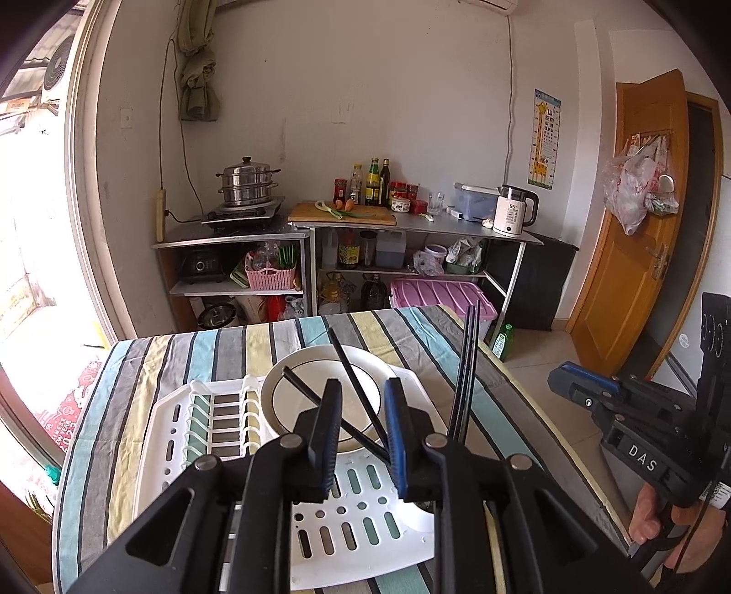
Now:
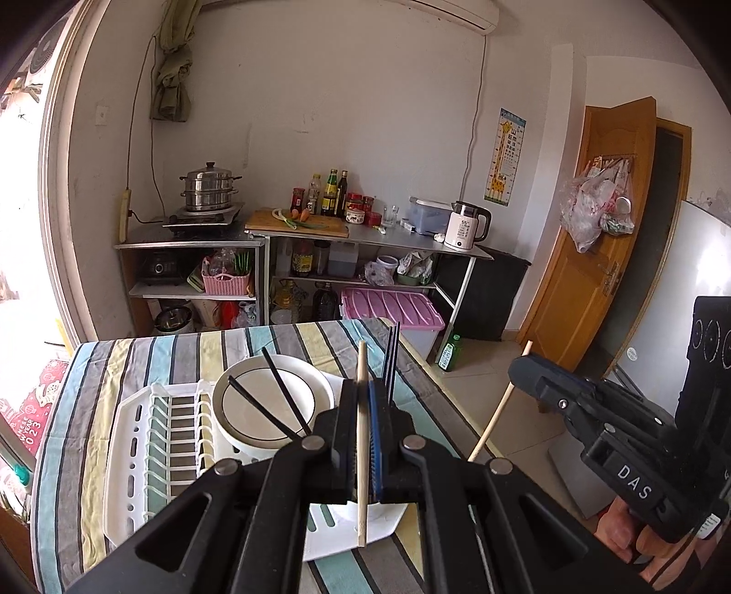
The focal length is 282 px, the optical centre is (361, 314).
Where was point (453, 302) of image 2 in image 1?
[505, 290]
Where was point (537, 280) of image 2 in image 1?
[585, 266]
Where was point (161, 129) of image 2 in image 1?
[191, 129]
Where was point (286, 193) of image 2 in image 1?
[328, 185]
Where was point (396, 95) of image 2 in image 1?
[429, 80]
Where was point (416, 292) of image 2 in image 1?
[467, 281]
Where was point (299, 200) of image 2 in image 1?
[342, 191]
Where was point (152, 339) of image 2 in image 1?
[192, 335]
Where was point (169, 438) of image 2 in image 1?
[210, 440]
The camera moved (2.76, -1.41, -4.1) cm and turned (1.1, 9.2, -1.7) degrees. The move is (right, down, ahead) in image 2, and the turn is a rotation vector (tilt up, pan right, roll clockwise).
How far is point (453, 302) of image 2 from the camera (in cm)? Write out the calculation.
In image 1: (505, 290)
Lens distortion: too large to triangulate
Estimated depth ≈ 156.0 cm
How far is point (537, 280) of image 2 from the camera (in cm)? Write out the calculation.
In image 1: (585, 266)
Lens distortion: too large to triangulate
Estimated depth ≈ 179.4 cm
